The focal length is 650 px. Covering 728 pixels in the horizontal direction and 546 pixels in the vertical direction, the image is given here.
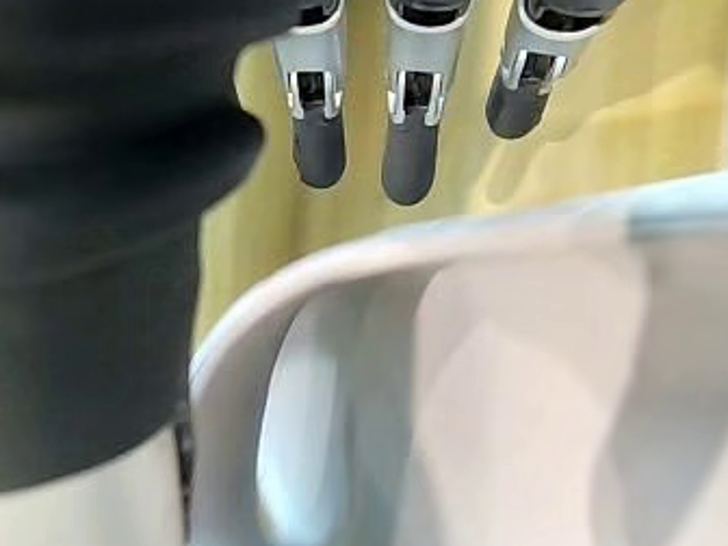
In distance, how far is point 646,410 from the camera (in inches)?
5.17

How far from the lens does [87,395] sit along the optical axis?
56mm

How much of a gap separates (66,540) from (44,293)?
0.93 inches

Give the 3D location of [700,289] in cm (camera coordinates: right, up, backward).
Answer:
(5.9, -0.2, -11.6)

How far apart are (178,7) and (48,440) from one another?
0.120 ft

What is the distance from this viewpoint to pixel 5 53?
1.57 inches

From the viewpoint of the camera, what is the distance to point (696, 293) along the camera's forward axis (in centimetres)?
11.7

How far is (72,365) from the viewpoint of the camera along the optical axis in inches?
2.12

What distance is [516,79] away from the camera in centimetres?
13.0

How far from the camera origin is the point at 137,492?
6.3 cm

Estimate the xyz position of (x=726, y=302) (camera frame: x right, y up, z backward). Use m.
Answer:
(0.064, -0.005, -0.117)

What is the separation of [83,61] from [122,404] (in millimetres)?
30

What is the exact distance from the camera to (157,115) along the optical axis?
5.0 centimetres

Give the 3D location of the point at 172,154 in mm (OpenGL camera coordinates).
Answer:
(-15, 10, -51)

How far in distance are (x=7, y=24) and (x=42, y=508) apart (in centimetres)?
4.0

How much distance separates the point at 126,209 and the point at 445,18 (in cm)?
8.3

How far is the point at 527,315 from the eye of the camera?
134mm

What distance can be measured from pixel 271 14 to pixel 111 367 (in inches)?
1.32
